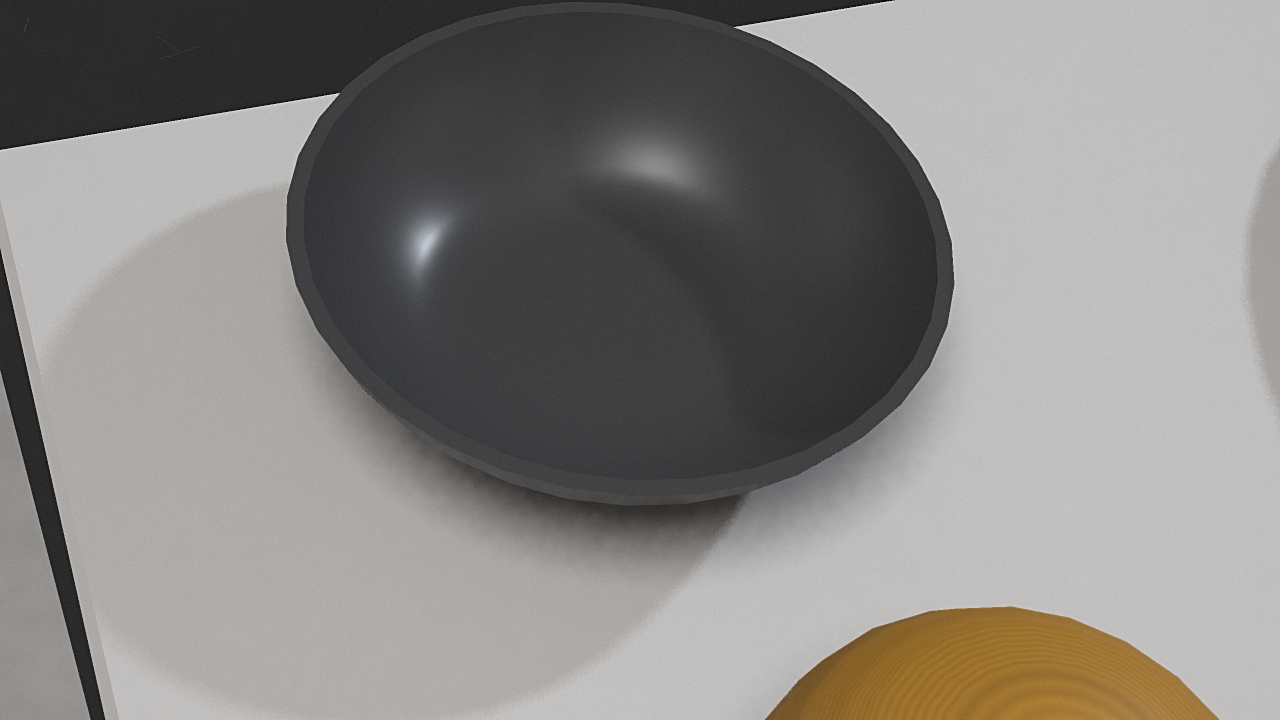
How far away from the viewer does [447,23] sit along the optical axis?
519mm

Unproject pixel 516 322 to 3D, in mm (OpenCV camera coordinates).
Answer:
(-23, -7, 329)

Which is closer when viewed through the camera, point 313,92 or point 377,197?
point 377,197

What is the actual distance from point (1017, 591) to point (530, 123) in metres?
0.131

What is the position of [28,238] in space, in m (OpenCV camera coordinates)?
(-0.116, -0.023, 0.332)

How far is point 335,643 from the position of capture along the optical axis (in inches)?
11.26

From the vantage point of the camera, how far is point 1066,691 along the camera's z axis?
8.58 inches

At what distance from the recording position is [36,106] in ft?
1.597

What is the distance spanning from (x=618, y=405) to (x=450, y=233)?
0.050m

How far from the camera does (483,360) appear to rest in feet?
1.056

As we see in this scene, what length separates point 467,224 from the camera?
340mm

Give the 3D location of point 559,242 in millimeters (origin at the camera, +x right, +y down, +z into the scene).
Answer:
(-16, -23, 343)

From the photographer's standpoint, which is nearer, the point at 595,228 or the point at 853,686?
the point at 853,686

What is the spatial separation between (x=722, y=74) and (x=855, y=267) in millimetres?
49

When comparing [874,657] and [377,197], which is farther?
[377,197]

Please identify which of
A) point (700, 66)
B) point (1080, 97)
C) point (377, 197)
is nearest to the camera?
point (377, 197)

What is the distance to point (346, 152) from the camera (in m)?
0.322

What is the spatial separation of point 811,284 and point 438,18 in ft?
0.720

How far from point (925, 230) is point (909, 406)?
3.5 centimetres

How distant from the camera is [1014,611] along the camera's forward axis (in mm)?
236

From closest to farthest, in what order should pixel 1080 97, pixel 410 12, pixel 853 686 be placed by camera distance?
pixel 853 686 → pixel 1080 97 → pixel 410 12

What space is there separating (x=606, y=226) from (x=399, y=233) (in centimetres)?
4.2

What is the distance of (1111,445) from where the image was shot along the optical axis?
332mm
